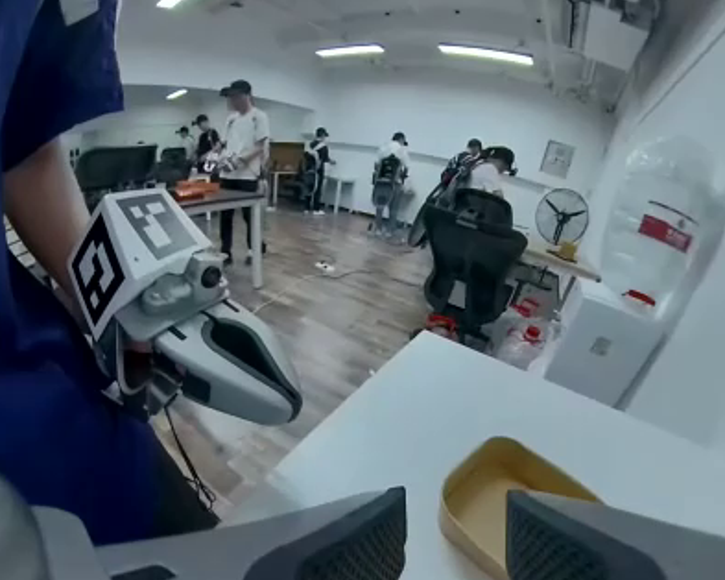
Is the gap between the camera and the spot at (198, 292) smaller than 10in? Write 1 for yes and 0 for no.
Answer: 1
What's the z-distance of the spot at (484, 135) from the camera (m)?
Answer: 4.239m
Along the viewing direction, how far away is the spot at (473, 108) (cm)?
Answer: 424.5cm
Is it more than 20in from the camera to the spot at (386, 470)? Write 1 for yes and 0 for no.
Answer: 0
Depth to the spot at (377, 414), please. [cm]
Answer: 31.7cm
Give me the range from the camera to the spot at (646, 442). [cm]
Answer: 23.6cm
